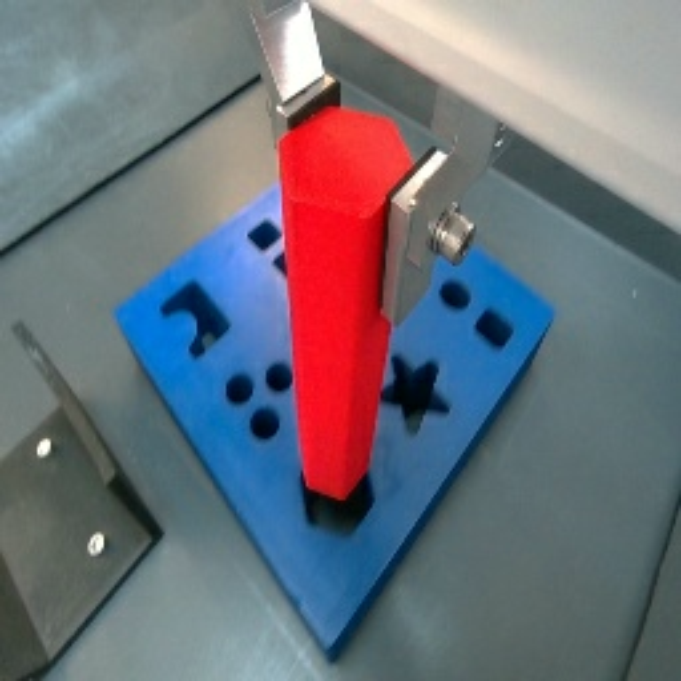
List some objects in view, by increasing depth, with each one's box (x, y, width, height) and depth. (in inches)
1. black metal bracket: [0, 322, 162, 359], 10.7 in
2. blue shape sorting board: [117, 186, 436, 471], 13.4 in

